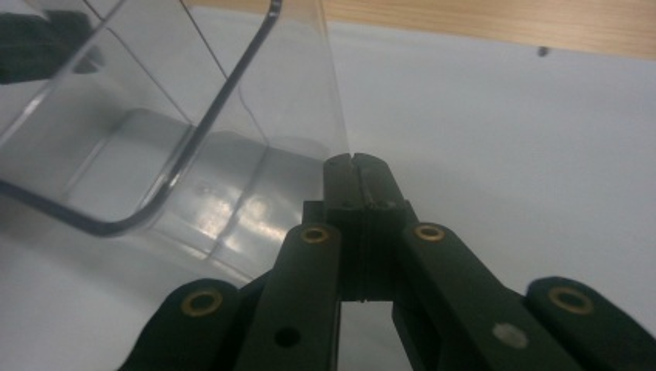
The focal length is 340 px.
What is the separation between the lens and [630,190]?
11.4cm

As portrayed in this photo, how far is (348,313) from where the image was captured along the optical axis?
10.8 centimetres

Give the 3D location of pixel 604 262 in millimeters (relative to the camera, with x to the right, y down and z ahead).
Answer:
(87, 24, 105)

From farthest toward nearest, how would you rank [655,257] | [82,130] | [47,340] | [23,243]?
[82,130]
[23,243]
[47,340]
[655,257]

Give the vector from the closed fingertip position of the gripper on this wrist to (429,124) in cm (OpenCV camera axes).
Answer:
(3.3, -3.2, 2.5)

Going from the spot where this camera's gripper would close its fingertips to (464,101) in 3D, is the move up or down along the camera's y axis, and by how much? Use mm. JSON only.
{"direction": "up", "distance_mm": 42}

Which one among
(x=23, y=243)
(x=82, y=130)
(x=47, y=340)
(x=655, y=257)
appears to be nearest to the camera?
(x=655, y=257)

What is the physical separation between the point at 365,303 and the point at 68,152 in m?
0.17

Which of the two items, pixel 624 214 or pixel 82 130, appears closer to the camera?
pixel 624 214

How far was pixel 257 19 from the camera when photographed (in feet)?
0.62

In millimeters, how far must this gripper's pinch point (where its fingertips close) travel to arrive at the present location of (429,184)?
33

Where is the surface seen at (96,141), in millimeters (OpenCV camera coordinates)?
(-123, -23, 178)

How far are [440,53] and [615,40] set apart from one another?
98 mm

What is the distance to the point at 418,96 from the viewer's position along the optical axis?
0.14m

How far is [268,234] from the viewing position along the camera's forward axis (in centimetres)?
13.0

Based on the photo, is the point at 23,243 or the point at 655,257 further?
the point at 23,243

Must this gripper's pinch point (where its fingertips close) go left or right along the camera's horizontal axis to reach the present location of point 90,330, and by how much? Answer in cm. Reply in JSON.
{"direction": "left", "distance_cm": 9.8}

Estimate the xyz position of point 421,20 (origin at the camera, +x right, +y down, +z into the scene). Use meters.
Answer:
(0.056, -0.098, 0.198)

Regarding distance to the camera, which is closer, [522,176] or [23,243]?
[522,176]

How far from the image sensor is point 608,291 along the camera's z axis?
10.0 cm

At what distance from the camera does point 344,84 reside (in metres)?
0.15

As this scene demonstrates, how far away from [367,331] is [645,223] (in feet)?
0.32

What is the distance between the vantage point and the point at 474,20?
0.19 metres

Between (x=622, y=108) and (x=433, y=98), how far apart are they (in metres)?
0.07

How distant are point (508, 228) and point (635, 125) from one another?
65 millimetres

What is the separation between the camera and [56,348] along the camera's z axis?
12.5 centimetres

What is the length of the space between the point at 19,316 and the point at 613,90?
0.25 metres
